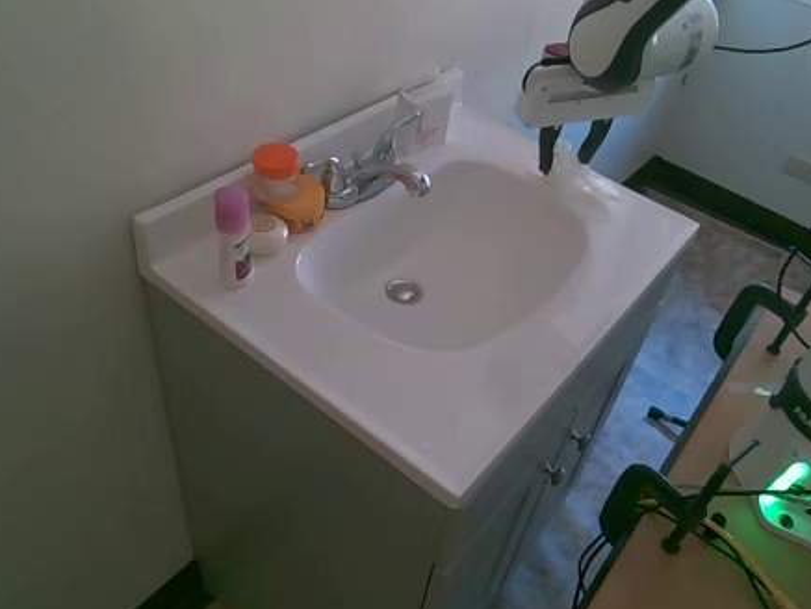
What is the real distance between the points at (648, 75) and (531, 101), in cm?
17.8
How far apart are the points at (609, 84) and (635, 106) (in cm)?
24.7
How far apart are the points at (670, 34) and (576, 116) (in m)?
0.220
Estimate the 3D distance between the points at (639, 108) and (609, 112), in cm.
4.9
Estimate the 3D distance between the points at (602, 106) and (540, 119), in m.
0.094
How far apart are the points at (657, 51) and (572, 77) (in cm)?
17.1
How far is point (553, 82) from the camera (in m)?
0.939
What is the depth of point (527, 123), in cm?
97.6
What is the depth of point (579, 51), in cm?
79.9
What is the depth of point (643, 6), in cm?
73.2
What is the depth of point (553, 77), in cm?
93.9
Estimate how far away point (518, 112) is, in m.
0.979
